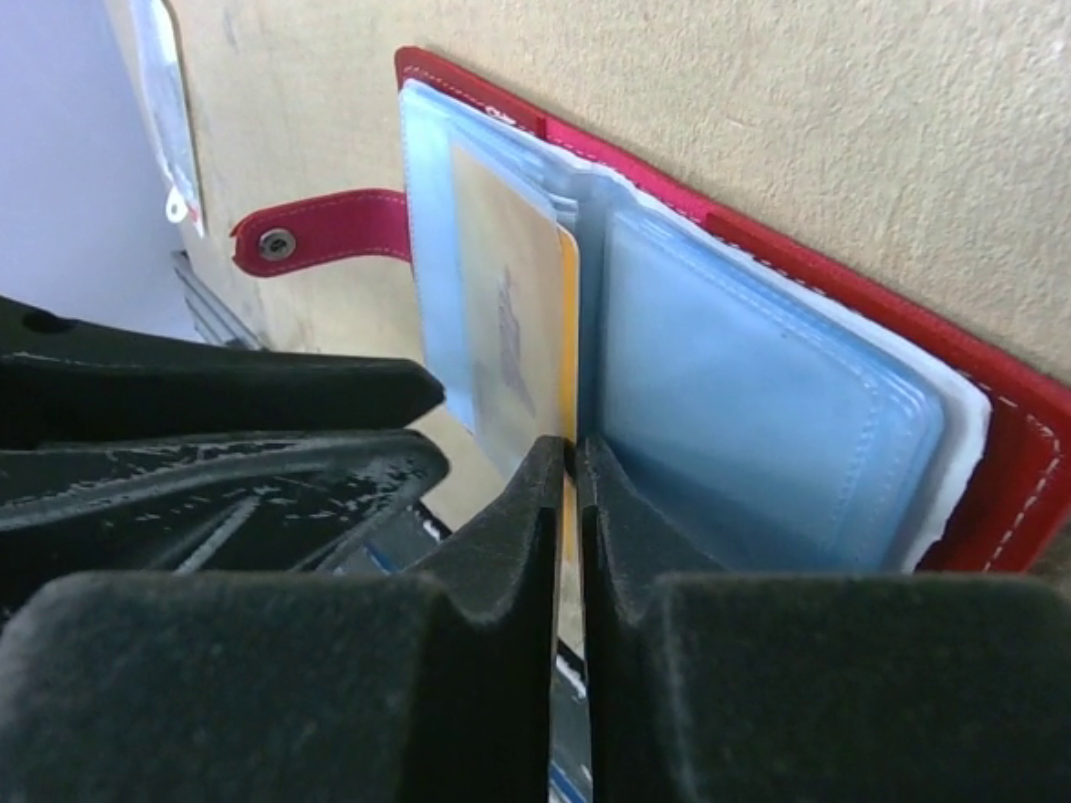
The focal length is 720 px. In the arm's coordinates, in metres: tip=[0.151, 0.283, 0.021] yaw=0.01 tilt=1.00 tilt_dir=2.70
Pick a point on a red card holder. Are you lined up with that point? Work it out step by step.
Red card holder: at (1044, 457)
Spot straight below the gripper: (615, 432)
Offset right in the picture: about 0.078 m
Offset up in the picture: about 0.040 m, after correcting for the viewing angle (in raw pixels, the point is below the landing spot)
Picture right, in the arm's axes = (cos(yaw), sin(yaw)) = (cos(0.01), sin(0.01)) = (1.000, 0.010)
Picture up, in the arm's axes = (-sin(yaw), cos(yaw)) = (-0.010, 1.000)
Move = offset right * picture right + offset up * picture up = 0.078 * (1.000, 0.010) + 0.040 * (-0.010, 1.000) = (0.078, 0.041) m
Goal = tip + move = (0.151, 0.283) + (0.078, 0.041) = (0.229, 0.324) m
Length of the move = sqrt(0.078^2 + 0.041^2) = 0.088 m
Lined up (within 0.02 m)? 0.088 >= 0.02, so no
